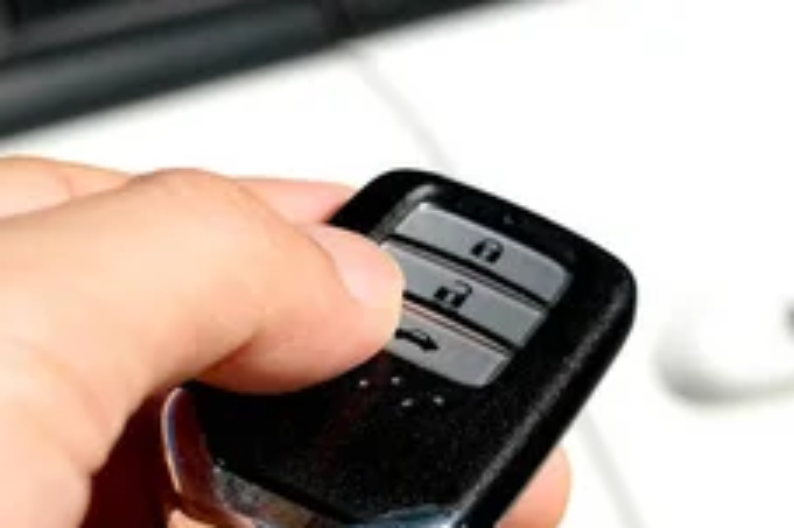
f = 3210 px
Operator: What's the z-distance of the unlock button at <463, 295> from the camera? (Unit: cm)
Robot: Roughly 44.7 cm from the viewpoint.
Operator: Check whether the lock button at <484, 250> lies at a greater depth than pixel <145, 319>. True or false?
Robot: True.
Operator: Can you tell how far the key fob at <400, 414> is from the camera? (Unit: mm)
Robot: Roughly 436 mm from the viewpoint.
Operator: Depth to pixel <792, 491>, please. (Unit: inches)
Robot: Somewhere near 19.4 in.
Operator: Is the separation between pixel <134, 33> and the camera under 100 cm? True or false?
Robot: True.
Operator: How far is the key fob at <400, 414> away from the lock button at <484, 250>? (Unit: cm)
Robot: Approximately 2.8 cm.
